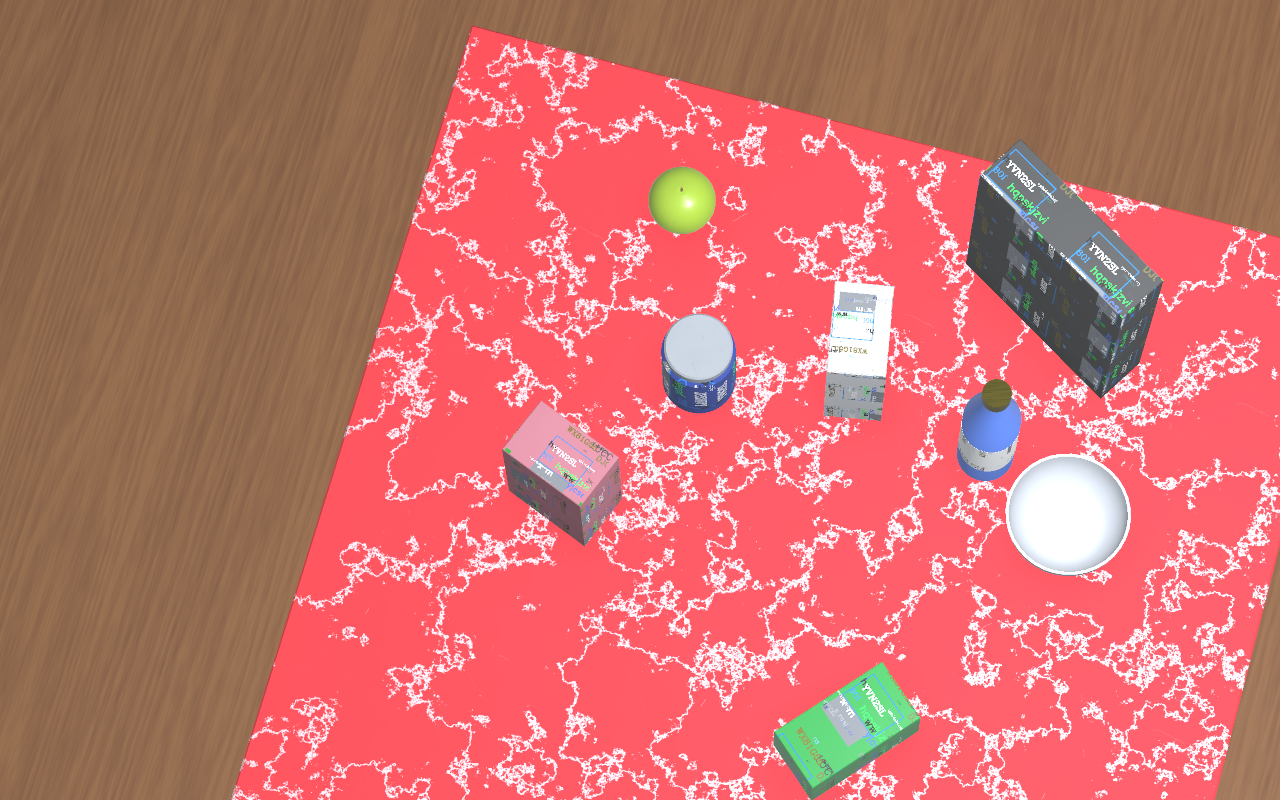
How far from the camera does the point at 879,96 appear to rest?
6156mm

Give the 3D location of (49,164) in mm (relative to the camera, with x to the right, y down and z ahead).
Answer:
(-752, -300, 6151)

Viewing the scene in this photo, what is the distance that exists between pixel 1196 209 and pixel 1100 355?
1192 mm

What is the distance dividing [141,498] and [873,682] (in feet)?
4.62

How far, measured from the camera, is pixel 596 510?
16.309 ft

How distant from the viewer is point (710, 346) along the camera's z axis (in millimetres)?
4968

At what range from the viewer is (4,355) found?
239.49 inches

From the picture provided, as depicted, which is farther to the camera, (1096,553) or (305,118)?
(305,118)

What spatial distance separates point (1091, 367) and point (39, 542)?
158.9cm

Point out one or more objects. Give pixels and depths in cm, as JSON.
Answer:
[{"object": "bottle", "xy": [989, 432], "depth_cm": 490.1}]

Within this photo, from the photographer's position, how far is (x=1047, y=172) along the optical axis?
483.4 centimetres

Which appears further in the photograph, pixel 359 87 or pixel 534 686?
pixel 359 87

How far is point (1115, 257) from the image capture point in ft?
15.78

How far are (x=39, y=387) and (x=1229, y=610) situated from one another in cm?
174.4

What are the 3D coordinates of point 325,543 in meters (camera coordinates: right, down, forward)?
(-0.328, 0.150, 5.048)

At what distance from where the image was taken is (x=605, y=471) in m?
4.89

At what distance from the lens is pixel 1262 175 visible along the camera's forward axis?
611.9 centimetres
